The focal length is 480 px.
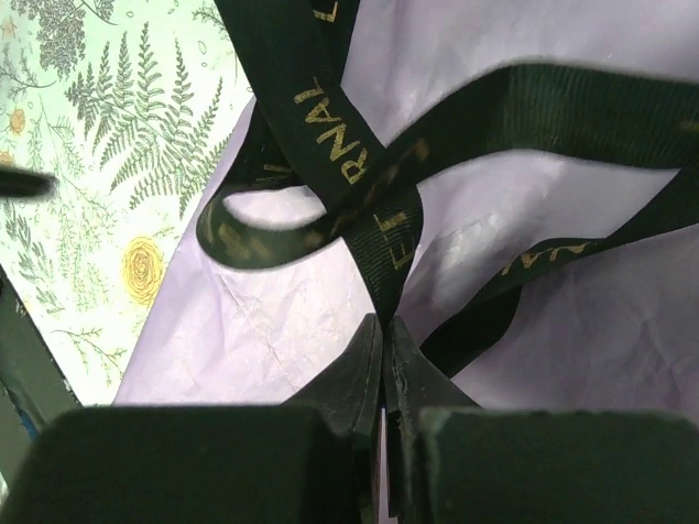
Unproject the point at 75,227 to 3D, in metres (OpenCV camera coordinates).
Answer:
(-0.178, -0.023, 0.324)

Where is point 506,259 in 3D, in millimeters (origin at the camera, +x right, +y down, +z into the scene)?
(45, -1, 132)

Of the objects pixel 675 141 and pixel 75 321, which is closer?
pixel 675 141

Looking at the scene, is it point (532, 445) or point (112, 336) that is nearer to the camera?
point (532, 445)

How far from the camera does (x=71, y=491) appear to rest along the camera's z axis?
0.032m

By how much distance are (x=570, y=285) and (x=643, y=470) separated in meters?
0.101

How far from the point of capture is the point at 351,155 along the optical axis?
14.3cm

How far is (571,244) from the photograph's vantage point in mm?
118

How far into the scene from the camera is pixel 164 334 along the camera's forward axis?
187mm

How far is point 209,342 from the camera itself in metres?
0.175

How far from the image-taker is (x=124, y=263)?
0.971 ft

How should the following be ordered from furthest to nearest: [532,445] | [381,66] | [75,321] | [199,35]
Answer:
[75,321] → [199,35] → [381,66] → [532,445]

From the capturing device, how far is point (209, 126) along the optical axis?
253 mm

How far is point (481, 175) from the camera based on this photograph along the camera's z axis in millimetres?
135

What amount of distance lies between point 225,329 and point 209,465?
144 mm

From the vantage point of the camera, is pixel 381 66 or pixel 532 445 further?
pixel 381 66

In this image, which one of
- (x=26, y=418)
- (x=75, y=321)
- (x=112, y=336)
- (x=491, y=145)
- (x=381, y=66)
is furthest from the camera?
(x=26, y=418)

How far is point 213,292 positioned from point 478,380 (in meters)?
0.097

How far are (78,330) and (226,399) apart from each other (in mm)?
198

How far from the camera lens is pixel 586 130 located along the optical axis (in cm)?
11.1

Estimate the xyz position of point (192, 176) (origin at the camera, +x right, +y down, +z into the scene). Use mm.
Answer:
(-83, -45, 261)

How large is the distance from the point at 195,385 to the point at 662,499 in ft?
0.573

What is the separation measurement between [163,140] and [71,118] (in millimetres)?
96
